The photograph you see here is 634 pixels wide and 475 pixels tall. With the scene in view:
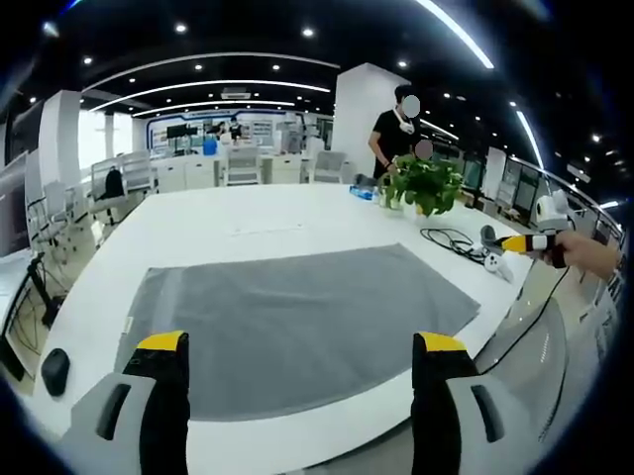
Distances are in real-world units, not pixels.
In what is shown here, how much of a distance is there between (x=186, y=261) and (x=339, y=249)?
15.44 inches

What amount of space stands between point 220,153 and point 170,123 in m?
4.35

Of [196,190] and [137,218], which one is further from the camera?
[196,190]

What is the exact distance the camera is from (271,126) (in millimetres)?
5743

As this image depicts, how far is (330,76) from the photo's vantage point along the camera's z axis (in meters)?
3.90

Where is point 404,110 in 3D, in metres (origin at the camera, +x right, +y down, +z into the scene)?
(0.838, -1.157, 1.464)

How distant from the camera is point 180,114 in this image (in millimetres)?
4799

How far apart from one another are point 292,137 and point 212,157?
1.52 metres

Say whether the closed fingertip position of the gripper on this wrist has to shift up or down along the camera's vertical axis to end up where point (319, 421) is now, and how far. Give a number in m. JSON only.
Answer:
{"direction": "down", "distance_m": 0.166}

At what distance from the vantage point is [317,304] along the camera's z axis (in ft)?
1.22

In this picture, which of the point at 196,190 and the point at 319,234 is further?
the point at 196,190

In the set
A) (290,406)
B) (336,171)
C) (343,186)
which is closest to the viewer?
(290,406)

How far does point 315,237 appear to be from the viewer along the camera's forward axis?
620mm

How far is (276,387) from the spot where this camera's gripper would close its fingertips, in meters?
0.17

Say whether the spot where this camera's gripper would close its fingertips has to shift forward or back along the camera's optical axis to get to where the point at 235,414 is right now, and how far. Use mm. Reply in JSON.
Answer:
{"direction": "forward", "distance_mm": 50}

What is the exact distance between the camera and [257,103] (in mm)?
5435

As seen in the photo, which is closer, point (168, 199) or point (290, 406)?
point (290, 406)

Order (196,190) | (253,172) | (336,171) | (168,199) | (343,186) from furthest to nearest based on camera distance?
1. (336,171)
2. (253,172)
3. (343,186)
4. (196,190)
5. (168,199)

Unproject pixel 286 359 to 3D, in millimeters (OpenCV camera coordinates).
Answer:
(-33, 168, 261)

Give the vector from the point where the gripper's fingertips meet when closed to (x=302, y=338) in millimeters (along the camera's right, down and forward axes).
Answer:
(-9, 101, 174)

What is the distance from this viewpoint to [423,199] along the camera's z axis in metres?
0.72

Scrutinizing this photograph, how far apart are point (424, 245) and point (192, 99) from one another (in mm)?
7195

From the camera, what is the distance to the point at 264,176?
2.82 metres

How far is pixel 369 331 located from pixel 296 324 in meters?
0.12

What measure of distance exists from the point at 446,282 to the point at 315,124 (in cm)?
658.9

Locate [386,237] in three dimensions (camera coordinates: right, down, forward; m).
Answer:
(0.253, -0.009, 0.664)

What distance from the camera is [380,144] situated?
64.59 inches
